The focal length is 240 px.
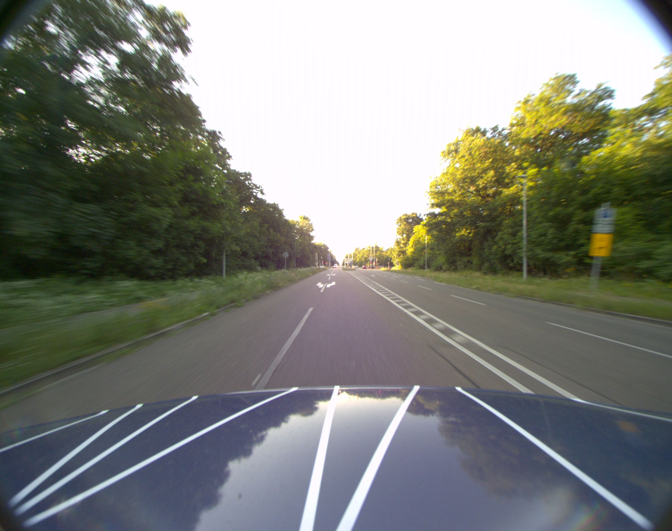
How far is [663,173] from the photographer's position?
47.3 feet

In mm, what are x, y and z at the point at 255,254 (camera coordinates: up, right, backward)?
(1850, -11361, -32889)

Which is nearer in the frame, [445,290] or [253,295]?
[253,295]

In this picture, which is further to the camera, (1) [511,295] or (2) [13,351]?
(1) [511,295]

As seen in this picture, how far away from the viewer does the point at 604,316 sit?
8140 mm

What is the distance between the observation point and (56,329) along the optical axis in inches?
187

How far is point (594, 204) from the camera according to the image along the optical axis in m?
16.6

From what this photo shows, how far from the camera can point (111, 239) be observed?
10.5 meters

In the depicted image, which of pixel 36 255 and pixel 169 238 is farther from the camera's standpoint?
pixel 169 238

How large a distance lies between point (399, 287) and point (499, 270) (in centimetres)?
1624

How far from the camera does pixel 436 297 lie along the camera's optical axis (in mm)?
12148

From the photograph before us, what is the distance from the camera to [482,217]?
25.7 meters

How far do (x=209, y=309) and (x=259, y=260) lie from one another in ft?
91.2

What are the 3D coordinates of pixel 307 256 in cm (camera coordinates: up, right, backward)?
(335, -885, -6889)

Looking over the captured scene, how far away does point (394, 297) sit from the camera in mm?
11697

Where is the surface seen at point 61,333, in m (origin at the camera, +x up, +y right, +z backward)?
(-1.28, -5.42, -4.64)

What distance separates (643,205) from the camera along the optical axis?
15278 mm

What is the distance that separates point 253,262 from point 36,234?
2216cm

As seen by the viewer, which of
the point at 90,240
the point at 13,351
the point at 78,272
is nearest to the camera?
the point at 13,351

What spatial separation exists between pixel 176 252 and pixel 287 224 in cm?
3185

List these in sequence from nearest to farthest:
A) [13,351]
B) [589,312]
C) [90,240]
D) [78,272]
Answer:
[13,351]
[589,312]
[78,272]
[90,240]

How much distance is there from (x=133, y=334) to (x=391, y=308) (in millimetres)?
7410

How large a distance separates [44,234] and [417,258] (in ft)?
249
